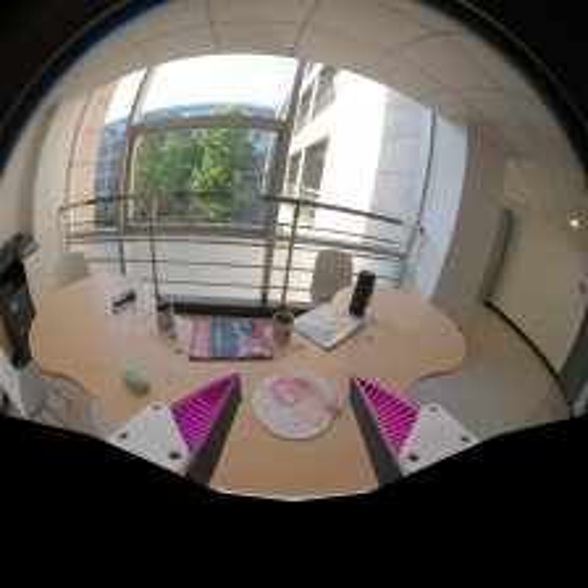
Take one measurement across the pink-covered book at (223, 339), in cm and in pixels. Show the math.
Actual size ≈ 27.3 cm
Edges: (192, 339), (269, 339)
Size in the image = 269 − 192 = 77 px
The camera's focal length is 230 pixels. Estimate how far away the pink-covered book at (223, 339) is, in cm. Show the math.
Depth = focal length × actual size / size in the image = 230 × 27.3 / 77 = 81.5 cm
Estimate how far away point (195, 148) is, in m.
1.570
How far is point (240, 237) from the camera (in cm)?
203.9
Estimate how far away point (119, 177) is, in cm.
143.1
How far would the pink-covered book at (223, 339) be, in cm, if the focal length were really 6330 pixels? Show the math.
Depth = focal length × actual size / size in the image = 6330 × 27.3 / 77 = 2244.3 cm
